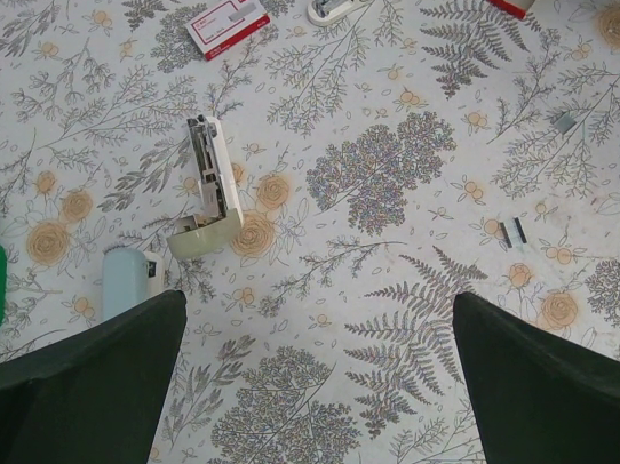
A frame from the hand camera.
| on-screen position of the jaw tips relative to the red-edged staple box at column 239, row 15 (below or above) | Below. |
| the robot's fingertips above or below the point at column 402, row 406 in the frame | Above. |
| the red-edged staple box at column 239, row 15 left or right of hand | Left. |
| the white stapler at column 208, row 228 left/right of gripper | Left. |
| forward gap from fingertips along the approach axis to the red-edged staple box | 33.0 centimetres. |
